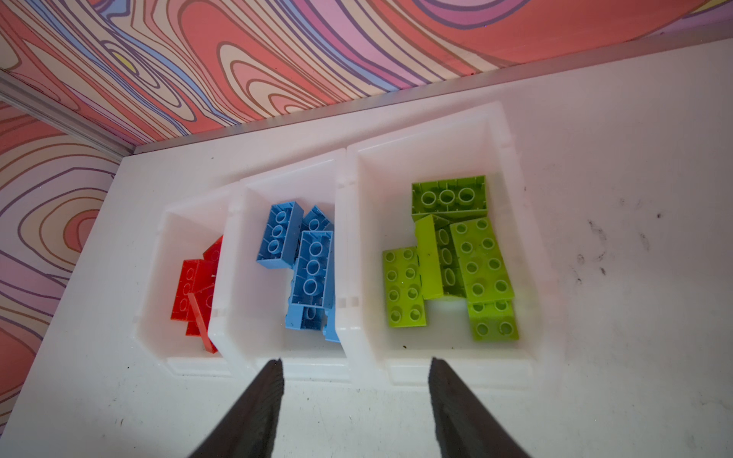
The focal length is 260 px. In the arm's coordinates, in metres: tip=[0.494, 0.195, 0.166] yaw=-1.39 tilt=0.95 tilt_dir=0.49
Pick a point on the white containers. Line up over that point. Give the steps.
White containers: pixel (277, 178)
Going straight down, the gripper lands at: (407, 361)
Offset right in the picture ≈ -0.103 m
Offset up in the picture ≈ 0.150 m
Picture right, in the arm's axes = (cos(yaw), sin(yaw)) = (cos(-1.39), sin(-1.39)) = (0.180, -0.984)
Picture up, in the arm's axes = (-sin(yaw), cos(yaw)) = (0.984, 0.180)
Move = offset right * picture right + offset up * picture up = -0.103 * (0.180, -0.984) + 0.150 * (0.984, 0.180) = (0.129, 0.128) m
New position = tip + move = (0.494, 0.195) + (0.129, 0.128) = (0.623, 0.323) m
Distance to move = sqrt(0.129^2 + 0.128^2) = 0.182 m
Lined up to begin with (within 0.02 m)? 0.182 >= 0.02, so no
